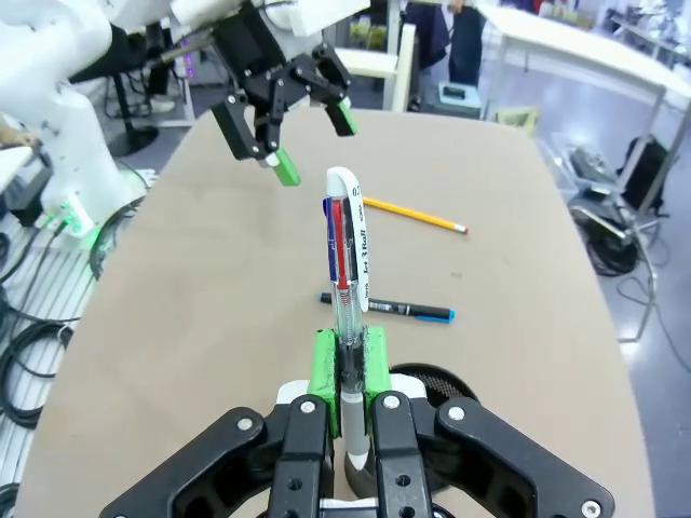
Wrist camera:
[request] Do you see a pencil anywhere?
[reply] yep
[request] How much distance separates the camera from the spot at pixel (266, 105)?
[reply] It's about 0.313 meters away.
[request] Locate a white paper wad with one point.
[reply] I can't answer that: there isn't a white paper wad in the photo.
